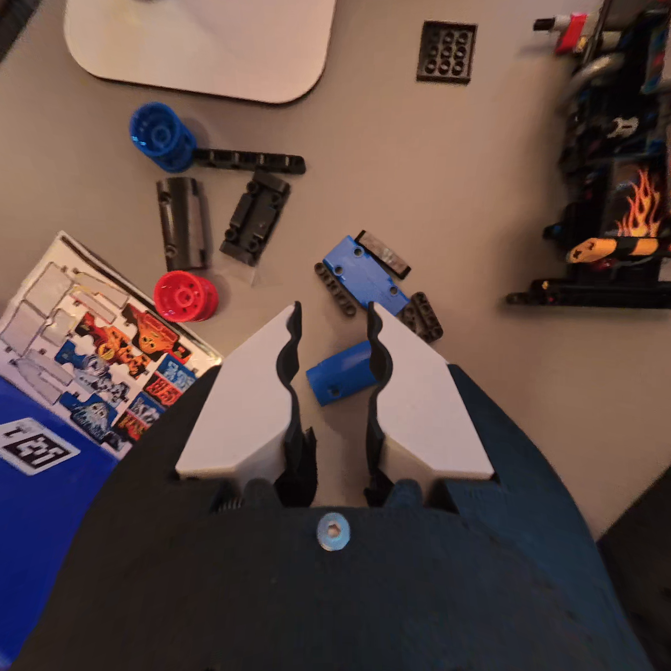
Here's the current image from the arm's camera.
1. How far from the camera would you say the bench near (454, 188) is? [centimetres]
approximately 17.5cm
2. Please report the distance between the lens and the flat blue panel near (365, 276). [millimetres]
approximately 173mm
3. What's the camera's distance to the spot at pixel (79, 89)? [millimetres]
approximately 185mm
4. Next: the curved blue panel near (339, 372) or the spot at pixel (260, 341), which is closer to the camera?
the spot at pixel (260, 341)
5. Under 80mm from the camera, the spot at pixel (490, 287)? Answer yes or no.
no
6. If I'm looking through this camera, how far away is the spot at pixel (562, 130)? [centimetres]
approximately 17.0cm
